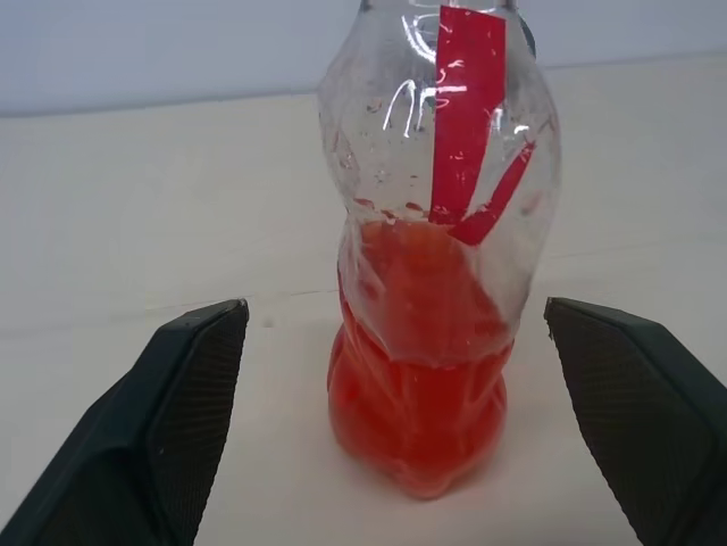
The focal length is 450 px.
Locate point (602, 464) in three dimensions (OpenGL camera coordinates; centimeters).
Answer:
(4.3, -3.4, -8.0)

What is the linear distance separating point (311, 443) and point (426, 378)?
0.06 m

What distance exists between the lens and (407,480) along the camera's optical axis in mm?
146

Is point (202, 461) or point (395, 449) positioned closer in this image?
point (202, 461)

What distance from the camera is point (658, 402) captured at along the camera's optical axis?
0.217 feet

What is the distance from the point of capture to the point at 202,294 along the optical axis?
0.23 m

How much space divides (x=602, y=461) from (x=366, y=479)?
3.56 inches

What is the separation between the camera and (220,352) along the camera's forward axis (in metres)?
0.08

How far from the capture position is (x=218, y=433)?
0.08 meters

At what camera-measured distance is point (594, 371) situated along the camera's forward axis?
3.27 inches

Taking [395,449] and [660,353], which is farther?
[395,449]

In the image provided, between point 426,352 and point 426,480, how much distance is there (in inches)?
2.07

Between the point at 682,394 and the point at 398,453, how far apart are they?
9.6 cm

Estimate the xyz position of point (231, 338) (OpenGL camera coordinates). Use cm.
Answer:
(-2.7, -1.3, -9.0)

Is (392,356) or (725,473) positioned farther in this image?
(392,356)

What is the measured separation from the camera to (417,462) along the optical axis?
0.14m

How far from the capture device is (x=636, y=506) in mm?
71

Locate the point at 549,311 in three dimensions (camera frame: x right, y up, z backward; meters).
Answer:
(0.042, -0.008, -0.101)

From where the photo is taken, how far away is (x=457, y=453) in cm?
14.1

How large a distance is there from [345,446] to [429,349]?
0.191 ft

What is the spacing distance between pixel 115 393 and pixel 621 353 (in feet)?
0.26
